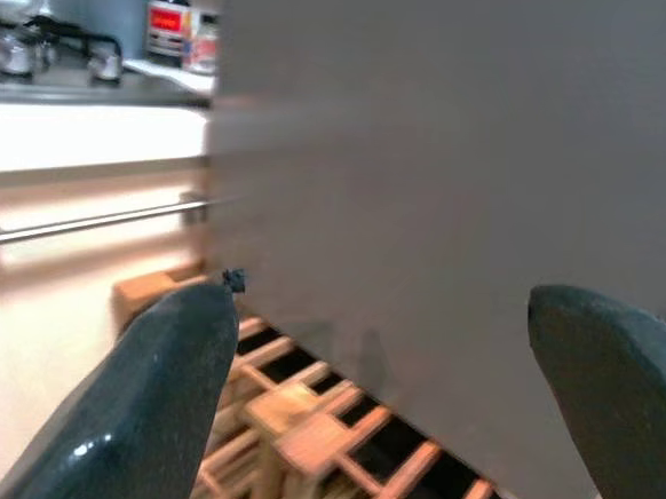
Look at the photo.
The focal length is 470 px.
the spot at pixel (656, 419) z-depth: 6 cm
the spot at pixel (116, 224) to the spot at pixel (604, 409) straight line: 45 cm
camera-to-spot at pixel (45, 438) distance: 6 cm
the spot at pixel (604, 409) camera depth: 7 cm
